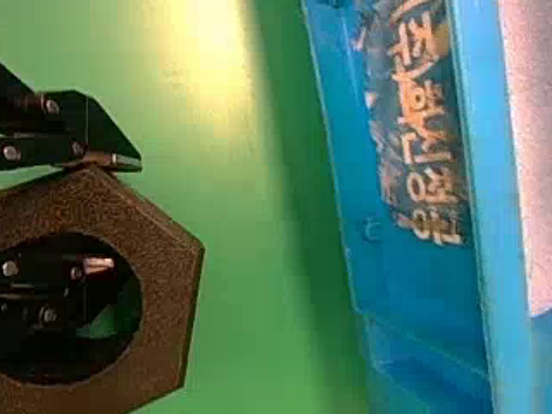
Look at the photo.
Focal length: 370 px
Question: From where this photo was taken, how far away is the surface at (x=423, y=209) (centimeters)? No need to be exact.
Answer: Around 17 cm.

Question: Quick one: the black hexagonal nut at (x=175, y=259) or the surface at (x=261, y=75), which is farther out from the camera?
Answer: Probably the surface at (x=261, y=75).

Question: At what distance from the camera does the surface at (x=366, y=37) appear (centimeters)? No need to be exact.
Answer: Its depth is about 19 cm.

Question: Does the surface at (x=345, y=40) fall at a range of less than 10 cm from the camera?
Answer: No.

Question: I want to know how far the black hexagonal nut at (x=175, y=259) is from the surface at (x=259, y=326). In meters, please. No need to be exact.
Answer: It's about 0.09 m.

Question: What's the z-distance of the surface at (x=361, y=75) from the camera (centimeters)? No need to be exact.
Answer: The camera is 20 cm from the surface at (x=361, y=75).

